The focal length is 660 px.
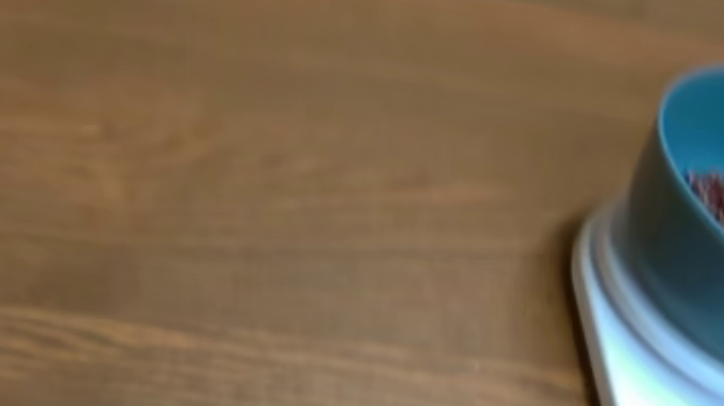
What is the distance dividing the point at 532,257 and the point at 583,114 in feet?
0.520

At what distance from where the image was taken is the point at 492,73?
1.582ft

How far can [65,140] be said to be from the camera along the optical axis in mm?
345

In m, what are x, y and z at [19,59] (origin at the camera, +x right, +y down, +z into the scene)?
(-0.201, -0.084, 0.383)

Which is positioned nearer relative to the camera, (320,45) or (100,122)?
(100,122)

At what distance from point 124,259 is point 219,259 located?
0.142ft

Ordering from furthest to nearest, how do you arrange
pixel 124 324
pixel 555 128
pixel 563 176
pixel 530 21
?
pixel 530 21 > pixel 555 128 > pixel 563 176 > pixel 124 324

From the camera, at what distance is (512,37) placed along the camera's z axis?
52.8 centimetres

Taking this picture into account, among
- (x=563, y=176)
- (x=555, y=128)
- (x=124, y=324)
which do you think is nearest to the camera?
(x=124, y=324)

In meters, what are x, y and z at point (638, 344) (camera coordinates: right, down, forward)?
(0.126, 0.065, 0.300)

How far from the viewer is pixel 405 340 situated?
0.992 feet

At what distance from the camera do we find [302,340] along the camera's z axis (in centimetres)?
29.0

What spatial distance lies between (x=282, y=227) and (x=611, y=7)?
40.8 centimetres

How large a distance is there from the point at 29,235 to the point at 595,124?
1.198ft

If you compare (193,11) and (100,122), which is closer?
(100,122)

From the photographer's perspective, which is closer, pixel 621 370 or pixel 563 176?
pixel 621 370

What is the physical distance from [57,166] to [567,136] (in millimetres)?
315

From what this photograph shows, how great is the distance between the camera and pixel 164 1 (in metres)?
0.457

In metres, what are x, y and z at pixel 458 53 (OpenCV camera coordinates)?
(0.071, -0.110, 0.492)

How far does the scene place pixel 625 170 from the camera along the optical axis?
17.09 inches

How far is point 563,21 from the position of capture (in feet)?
1.857

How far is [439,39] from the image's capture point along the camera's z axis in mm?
501

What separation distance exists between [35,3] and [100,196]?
0.596 feet
